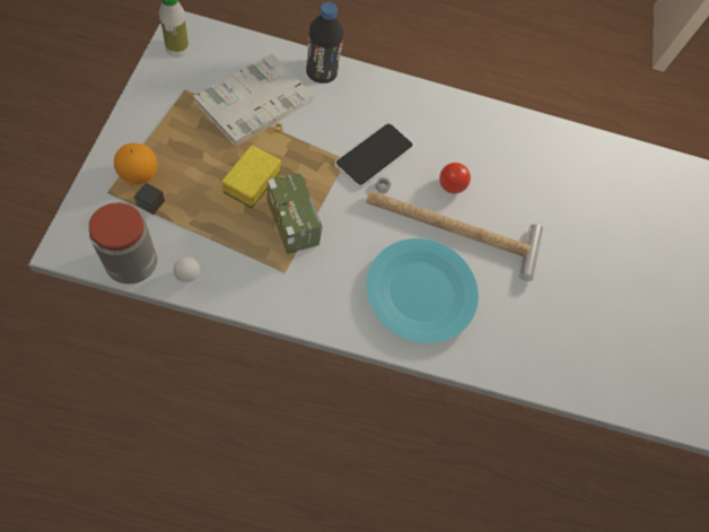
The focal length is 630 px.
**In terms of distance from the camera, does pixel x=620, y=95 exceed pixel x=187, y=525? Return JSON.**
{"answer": true}

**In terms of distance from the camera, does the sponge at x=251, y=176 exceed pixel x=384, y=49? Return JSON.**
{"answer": false}

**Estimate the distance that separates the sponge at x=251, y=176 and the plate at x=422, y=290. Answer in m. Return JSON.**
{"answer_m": 0.36}

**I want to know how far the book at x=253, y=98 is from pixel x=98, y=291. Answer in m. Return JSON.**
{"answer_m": 0.80}

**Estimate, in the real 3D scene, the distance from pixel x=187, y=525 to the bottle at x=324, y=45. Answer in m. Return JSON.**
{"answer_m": 1.12}

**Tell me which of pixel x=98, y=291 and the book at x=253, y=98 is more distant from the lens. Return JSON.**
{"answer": "pixel x=98, y=291"}

